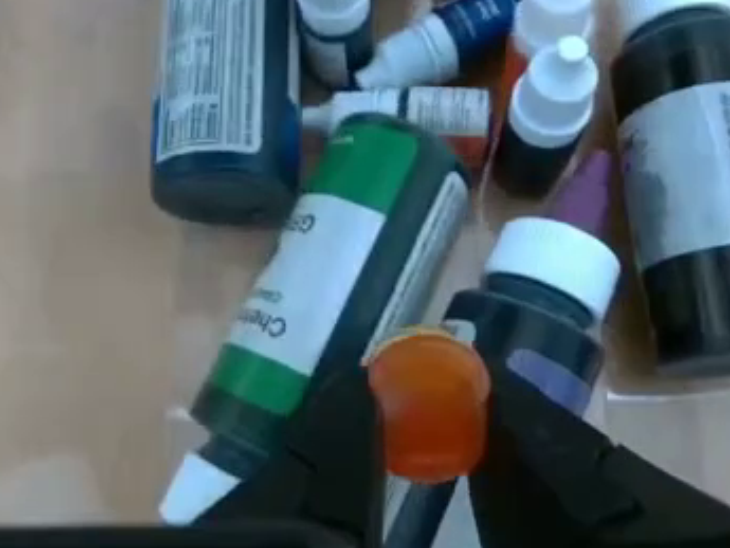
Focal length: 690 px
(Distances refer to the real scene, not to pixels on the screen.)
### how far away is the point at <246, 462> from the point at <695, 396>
It's about 10.0 cm.

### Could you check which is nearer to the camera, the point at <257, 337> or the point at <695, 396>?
The point at <257, 337>, I think.

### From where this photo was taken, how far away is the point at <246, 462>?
The depth is 12.3 cm.

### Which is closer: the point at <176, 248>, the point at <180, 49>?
The closer one is the point at <180, 49>.

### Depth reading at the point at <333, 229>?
Estimated at 13.4 cm.

